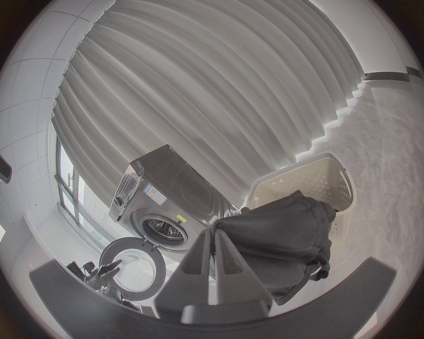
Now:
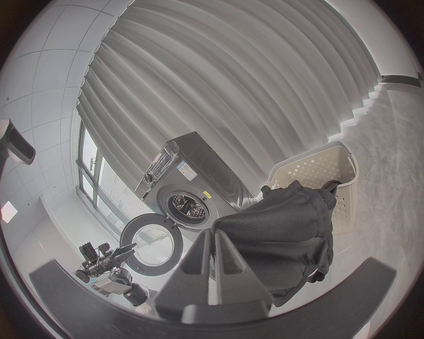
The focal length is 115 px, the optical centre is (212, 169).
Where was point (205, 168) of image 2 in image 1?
[176, 189]
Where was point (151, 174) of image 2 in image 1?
[119, 197]
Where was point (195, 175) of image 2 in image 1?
[165, 198]
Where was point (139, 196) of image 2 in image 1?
[113, 219]
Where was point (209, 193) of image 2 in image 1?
[183, 216]
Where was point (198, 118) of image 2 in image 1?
[170, 130]
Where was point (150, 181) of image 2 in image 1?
[120, 204]
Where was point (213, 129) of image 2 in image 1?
[187, 140]
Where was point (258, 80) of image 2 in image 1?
[234, 85]
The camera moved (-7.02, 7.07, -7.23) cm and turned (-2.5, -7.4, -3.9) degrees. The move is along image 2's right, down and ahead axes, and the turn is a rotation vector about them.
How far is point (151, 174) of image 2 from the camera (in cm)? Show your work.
In image 1: (119, 197)
Lens distortion: too large to triangulate
Estimated depth ≈ 66.5 cm
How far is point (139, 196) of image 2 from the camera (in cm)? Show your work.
In image 1: (113, 219)
Lens distortion: too large to triangulate
Estimated depth ≈ 79.0 cm
